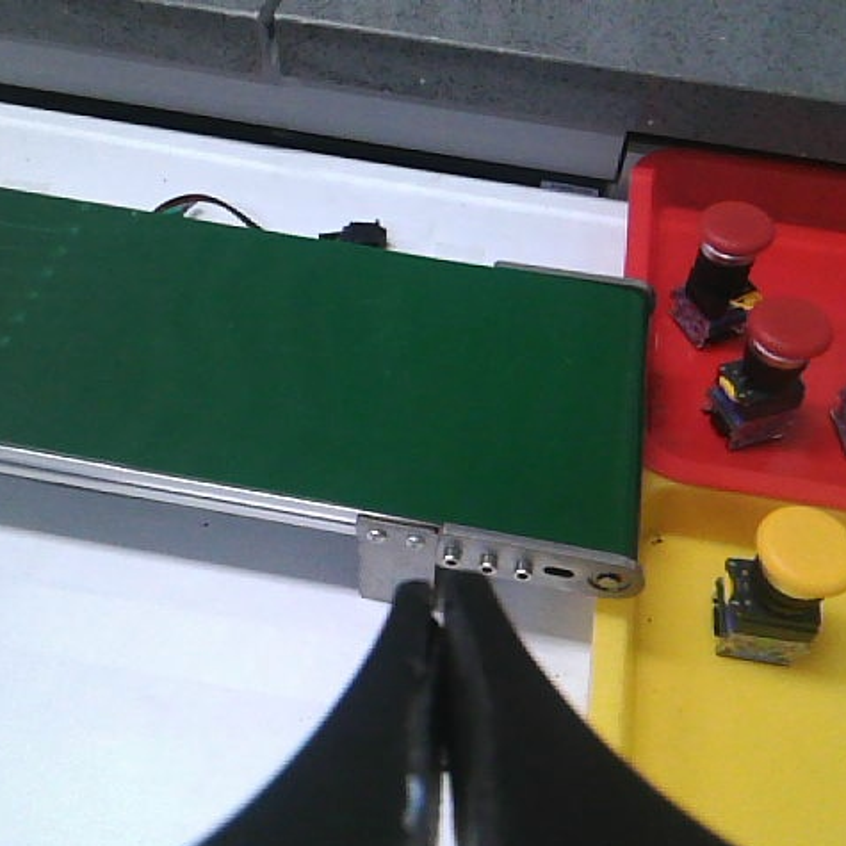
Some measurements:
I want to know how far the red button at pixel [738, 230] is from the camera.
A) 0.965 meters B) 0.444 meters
B
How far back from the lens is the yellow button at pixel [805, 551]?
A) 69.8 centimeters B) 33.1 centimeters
B
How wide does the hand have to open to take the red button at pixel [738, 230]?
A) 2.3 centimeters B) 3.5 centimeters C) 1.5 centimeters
B
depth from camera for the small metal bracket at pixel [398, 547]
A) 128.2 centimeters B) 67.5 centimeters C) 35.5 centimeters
C
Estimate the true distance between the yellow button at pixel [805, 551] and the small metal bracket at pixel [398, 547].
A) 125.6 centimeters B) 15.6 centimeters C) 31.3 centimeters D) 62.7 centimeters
B
